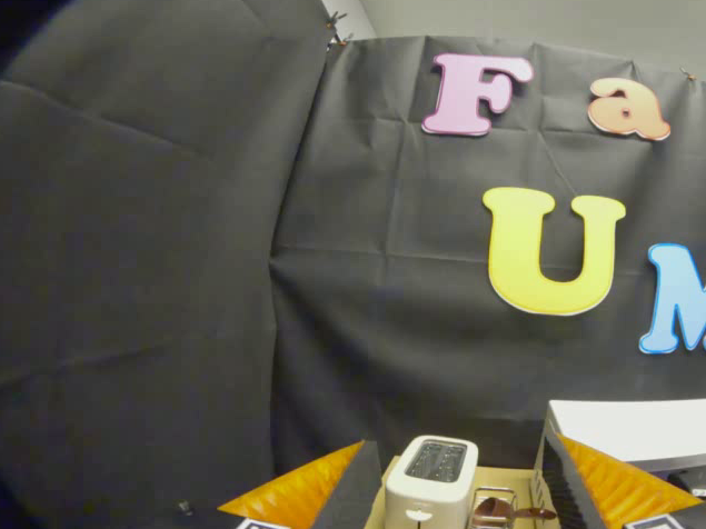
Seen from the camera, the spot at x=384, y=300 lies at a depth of 0.804 m.
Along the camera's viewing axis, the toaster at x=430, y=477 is 0.452 m out.
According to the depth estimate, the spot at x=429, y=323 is 0.768 m from the camera.
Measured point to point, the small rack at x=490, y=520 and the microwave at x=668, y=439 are 0.329 m apart.
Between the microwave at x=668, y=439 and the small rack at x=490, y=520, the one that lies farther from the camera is the small rack.
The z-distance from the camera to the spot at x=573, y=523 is 0.065 m.
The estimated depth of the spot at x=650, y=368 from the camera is 0.595 m.
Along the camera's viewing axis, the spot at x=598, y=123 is 0.729 m out.
